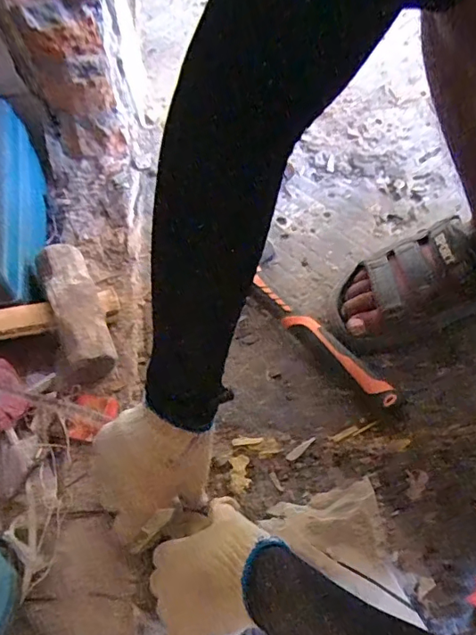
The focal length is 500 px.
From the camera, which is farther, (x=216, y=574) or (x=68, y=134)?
(x=68, y=134)

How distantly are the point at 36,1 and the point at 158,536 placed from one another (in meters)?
0.619

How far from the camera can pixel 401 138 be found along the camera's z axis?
792mm

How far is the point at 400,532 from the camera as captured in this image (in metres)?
0.502

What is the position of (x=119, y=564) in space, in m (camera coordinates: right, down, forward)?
(-0.128, 0.266, 0.504)

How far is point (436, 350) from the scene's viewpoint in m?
0.593

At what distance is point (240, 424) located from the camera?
0.581 m

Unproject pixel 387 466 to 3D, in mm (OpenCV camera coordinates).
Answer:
(168, 169, 542)

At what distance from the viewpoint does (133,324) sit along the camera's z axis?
65.9 centimetres

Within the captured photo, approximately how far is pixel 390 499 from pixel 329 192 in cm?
43.5

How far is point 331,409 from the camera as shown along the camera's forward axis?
57.9 centimetres

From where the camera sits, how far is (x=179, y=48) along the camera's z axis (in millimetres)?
928

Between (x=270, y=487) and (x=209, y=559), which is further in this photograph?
(x=270, y=487)

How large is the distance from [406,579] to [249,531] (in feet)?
0.649

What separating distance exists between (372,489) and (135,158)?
0.579m

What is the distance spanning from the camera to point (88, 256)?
722 mm

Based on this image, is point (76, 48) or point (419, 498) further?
point (76, 48)

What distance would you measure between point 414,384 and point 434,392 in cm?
2.4

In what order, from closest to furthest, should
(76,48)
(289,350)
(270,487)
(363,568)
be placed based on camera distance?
(363,568) → (270,487) → (289,350) → (76,48)

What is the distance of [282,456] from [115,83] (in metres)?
0.544

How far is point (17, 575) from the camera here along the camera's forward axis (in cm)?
51.7

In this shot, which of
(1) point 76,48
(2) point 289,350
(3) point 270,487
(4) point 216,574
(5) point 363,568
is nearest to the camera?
(4) point 216,574

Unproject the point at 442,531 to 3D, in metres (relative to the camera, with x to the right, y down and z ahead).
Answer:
(0.219, 0.229, 0.502)
